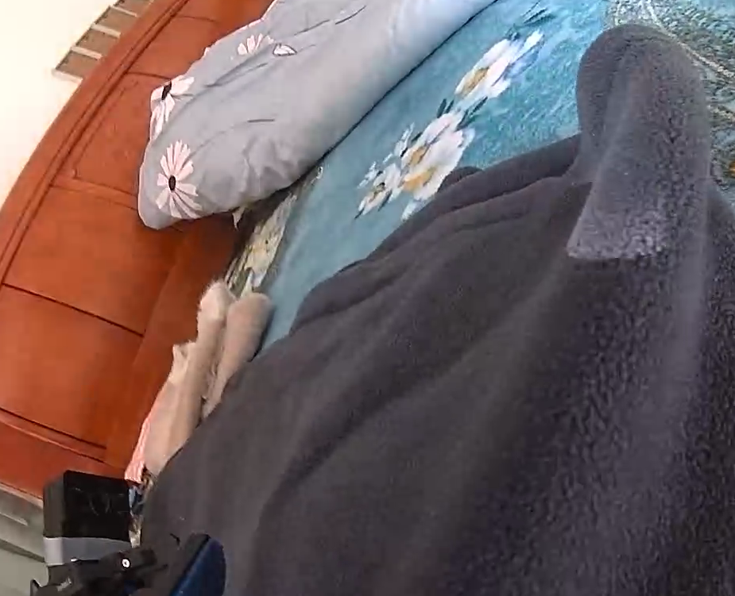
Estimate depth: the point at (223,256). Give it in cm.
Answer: 111.9 cm
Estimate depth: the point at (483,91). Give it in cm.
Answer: 31.6 cm
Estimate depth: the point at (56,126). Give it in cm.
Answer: 104.8 cm
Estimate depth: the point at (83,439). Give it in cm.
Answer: 88.7 cm
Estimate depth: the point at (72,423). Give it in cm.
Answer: 88.3 cm
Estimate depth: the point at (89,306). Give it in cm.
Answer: 95.2 cm
